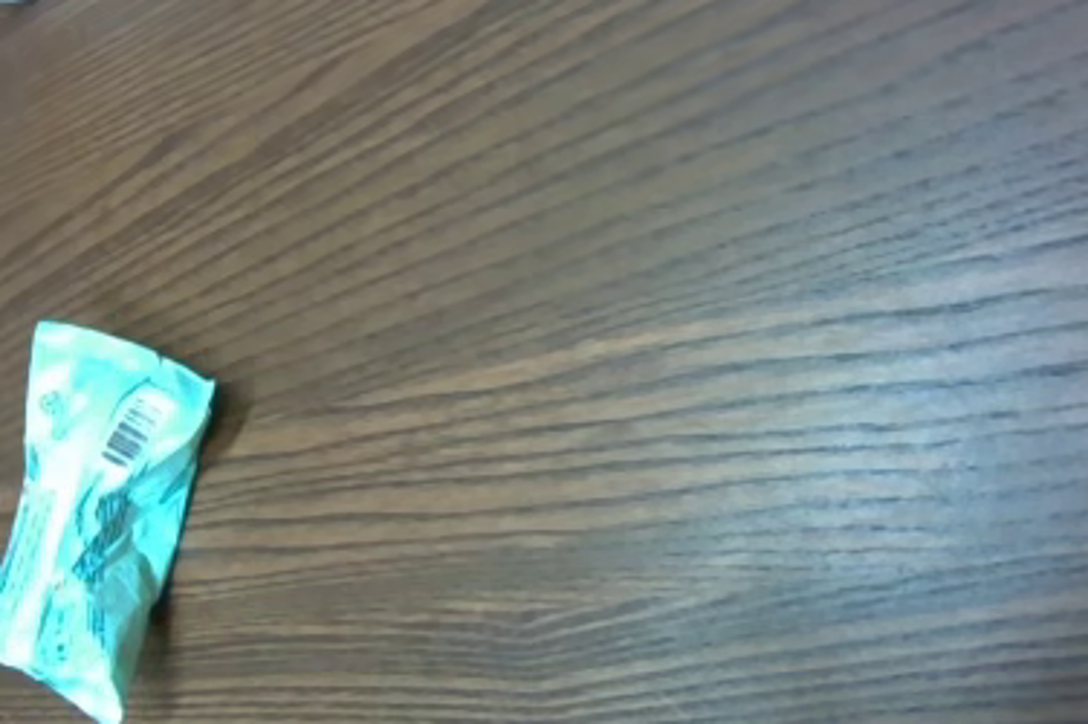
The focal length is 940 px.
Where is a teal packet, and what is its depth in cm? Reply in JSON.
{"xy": [56, 621], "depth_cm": 31.5}
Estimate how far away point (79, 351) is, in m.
0.333
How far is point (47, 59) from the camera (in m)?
0.403
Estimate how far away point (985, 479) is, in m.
0.215
